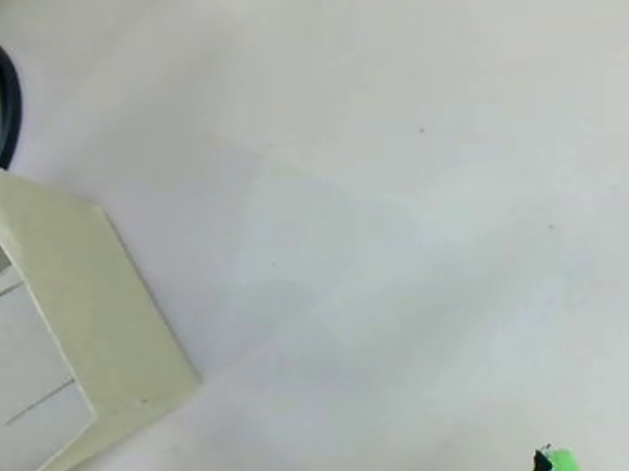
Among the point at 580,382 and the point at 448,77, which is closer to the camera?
the point at 580,382

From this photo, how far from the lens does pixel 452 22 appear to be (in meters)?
0.253

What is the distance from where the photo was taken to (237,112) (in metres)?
0.256

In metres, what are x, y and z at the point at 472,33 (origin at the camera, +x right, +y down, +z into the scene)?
(0.062, -0.081, 0.251)

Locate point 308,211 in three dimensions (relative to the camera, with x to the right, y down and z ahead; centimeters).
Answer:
(-0.2, -0.9, 24.6)

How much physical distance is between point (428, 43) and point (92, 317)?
0.162 m

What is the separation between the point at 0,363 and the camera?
0.250 m

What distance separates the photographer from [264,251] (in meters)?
0.245

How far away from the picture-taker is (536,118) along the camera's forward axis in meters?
0.242

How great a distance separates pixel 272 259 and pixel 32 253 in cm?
9.8

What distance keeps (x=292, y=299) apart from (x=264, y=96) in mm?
80

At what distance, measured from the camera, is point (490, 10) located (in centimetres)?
25.2

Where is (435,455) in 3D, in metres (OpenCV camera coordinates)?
(0.044, 0.078, 0.225)

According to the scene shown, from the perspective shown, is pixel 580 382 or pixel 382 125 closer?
pixel 580 382

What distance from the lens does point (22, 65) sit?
0.273 meters

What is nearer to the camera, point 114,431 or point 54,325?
point 54,325

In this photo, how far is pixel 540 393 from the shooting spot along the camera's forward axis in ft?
0.738

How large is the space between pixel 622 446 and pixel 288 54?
196 mm

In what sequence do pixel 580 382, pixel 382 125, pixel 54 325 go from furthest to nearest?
pixel 382 125
pixel 580 382
pixel 54 325

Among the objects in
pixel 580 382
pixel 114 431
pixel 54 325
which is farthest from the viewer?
pixel 580 382

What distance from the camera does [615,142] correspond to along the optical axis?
0.779 feet

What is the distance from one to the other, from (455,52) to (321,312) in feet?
0.372
